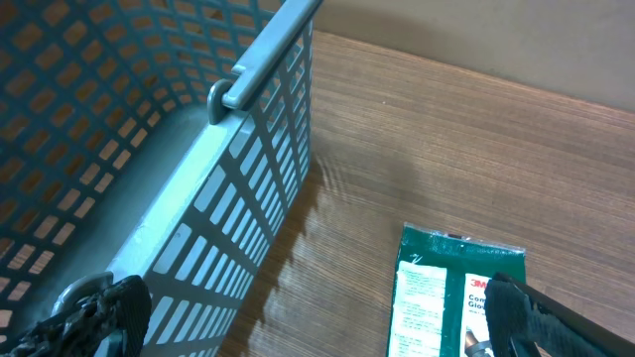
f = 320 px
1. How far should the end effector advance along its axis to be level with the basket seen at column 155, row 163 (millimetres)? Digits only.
337
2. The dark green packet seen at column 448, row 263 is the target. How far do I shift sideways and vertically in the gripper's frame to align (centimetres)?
right by 14.9, down by 17.5
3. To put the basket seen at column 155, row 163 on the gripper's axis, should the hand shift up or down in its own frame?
down
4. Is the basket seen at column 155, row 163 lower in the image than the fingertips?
no
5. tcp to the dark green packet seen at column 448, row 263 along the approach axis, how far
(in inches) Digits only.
8.5
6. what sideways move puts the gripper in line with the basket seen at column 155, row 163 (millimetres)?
left by 226
